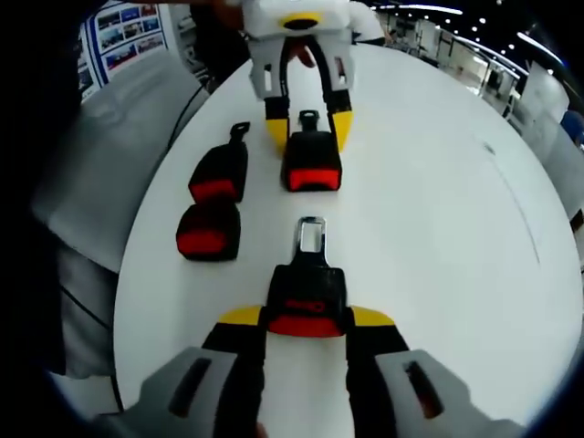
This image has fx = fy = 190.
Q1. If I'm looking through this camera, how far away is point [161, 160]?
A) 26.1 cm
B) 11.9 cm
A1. A) 26.1 cm

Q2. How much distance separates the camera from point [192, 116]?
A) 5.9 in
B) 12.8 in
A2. B) 12.8 in

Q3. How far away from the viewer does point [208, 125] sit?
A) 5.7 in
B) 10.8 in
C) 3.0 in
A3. B) 10.8 in

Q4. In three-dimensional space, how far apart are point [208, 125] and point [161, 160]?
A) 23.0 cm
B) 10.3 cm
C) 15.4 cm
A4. B) 10.3 cm

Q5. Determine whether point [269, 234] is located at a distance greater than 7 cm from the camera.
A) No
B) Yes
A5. B) Yes

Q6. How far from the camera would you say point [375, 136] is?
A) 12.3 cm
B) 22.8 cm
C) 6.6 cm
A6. B) 22.8 cm

